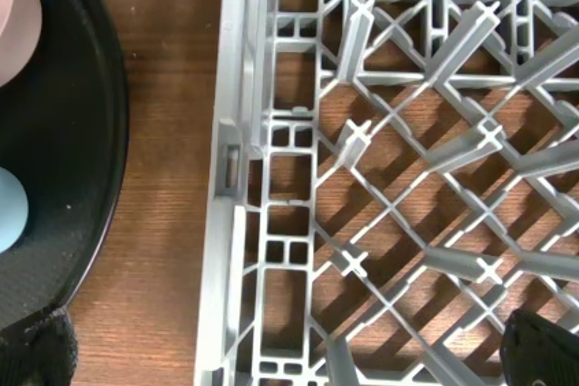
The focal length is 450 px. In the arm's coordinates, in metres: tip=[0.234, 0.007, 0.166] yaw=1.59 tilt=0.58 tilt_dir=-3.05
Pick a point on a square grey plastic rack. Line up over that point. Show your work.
Square grey plastic rack: pixel (382, 249)
Where the gripper would land: (296, 269)
Error right in the picture ≈ 0.052 m
Error up in the picture ≈ 0.011 m
Picture right, in the arm's axes = (cos(yaw), sin(yaw)) = (cos(1.59), sin(1.59)) = (-0.019, 1.000)
Picture up, in the arm's axes = (-sin(yaw), cos(yaw)) = (-1.000, -0.019)
Move = error right × picture right + error up × picture up = 0.052 × (-0.019, 1.000) + 0.011 × (-1.000, -0.019) = (-0.012, 0.052) m
Goal = tip + move = (0.234, 0.007) + (-0.012, 0.052) = (0.222, 0.059) m
Length of the move = √((-0.012)² + 0.052²) = 0.053 m
Lined up before moving (within 0.02 m)? 0.053 ≥ 0.02, so no
